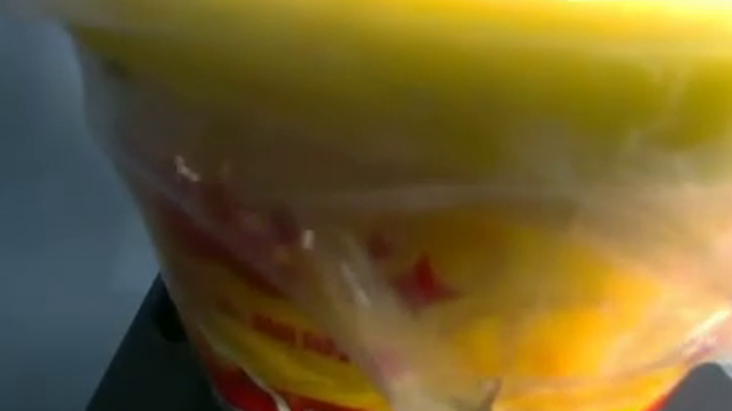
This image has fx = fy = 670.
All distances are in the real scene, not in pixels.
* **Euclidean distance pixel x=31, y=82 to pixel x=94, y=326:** 12.7 centimeters.
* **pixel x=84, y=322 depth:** 22.6 centimeters.
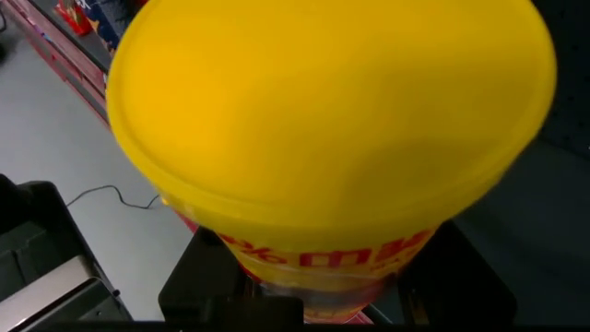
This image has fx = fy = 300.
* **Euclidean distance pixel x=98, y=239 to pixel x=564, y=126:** 152.6 centimeters.
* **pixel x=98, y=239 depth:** 129.0 centimeters.
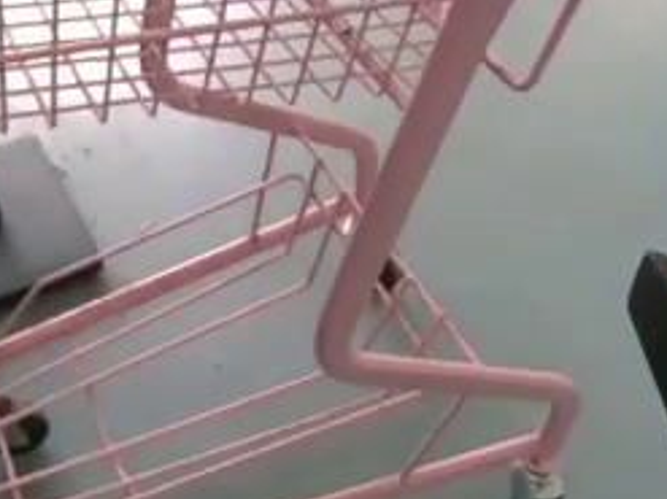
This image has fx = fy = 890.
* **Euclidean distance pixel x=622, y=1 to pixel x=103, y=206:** 104.8 centimeters.
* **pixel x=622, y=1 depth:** 174.8 centimeters.
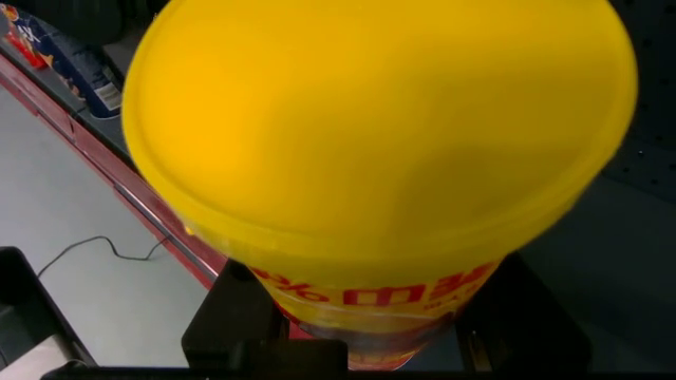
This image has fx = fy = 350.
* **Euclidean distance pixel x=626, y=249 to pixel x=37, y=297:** 72.5 centimeters.
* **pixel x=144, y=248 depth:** 134.5 centimeters.
